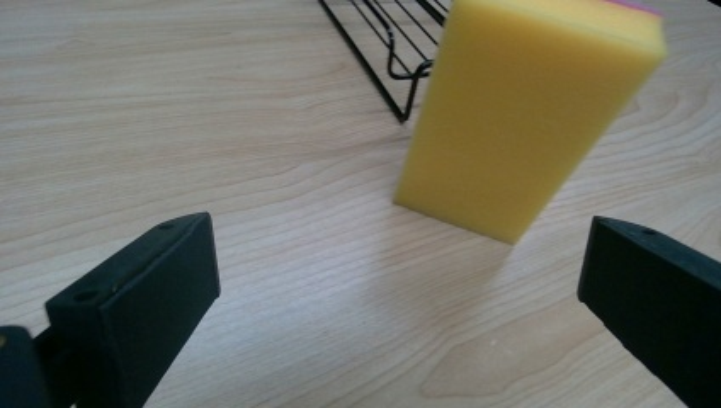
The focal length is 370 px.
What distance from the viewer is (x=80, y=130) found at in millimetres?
204

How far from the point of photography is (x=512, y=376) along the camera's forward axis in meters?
0.15

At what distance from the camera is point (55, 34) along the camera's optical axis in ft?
0.83

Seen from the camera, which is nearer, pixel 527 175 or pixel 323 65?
pixel 527 175

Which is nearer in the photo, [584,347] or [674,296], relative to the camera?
[674,296]

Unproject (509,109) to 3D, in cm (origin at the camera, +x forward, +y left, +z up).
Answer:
(14.2, -5.8, 3.6)

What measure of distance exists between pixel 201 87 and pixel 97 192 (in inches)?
3.81

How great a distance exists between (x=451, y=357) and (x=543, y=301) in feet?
0.19

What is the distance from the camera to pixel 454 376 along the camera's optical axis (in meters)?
0.15

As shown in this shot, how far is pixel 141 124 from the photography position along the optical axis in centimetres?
21.3

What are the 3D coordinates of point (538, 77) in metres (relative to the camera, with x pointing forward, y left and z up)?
(0.130, -0.064, 0.045)

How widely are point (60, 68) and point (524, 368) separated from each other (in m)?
0.31

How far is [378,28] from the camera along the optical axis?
0.33 metres

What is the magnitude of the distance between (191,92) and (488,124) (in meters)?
0.19

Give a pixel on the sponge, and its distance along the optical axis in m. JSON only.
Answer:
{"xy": [524, 116], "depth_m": 0.142}

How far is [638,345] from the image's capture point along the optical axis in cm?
7.5

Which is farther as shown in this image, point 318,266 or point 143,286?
point 318,266

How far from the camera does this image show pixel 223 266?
0.17 meters
